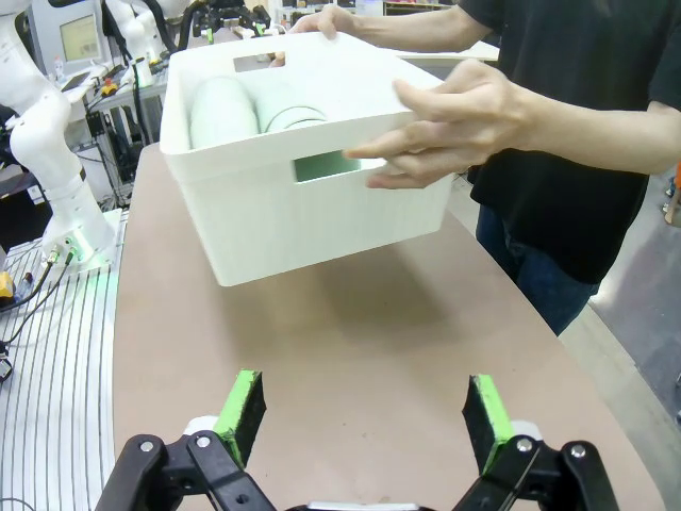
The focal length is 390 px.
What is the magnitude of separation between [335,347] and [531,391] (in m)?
0.26

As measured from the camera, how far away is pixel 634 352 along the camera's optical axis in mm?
1443

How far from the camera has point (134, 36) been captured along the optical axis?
5.841 ft

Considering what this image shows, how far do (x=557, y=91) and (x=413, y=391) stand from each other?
18.37 inches

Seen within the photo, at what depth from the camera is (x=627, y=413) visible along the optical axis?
122.9cm

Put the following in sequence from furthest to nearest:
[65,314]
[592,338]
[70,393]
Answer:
[592,338]
[65,314]
[70,393]

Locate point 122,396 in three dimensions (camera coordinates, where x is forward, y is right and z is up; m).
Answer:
(0.423, -0.284, -0.167)

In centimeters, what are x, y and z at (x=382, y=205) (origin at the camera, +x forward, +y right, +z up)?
(37.8, 4.3, 6.3)

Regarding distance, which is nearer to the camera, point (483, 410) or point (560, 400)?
point (483, 410)

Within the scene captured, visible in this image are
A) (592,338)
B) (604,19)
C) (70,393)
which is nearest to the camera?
(604,19)

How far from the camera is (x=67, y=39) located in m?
2.35

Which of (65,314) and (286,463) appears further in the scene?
(65,314)

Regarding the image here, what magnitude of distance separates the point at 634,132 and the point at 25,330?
1149 millimetres

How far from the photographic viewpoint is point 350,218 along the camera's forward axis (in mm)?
375

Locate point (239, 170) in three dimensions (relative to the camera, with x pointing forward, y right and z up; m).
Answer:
(0.292, -0.080, 0.079)

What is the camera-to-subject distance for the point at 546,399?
16.09 inches

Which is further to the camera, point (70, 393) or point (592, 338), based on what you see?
point (592, 338)

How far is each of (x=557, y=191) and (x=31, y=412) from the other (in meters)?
1.03

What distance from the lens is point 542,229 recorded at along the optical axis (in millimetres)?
595

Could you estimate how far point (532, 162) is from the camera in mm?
557

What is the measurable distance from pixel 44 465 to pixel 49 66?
12.728ft

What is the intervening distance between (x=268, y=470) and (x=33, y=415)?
0.54 m

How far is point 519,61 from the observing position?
1.638ft
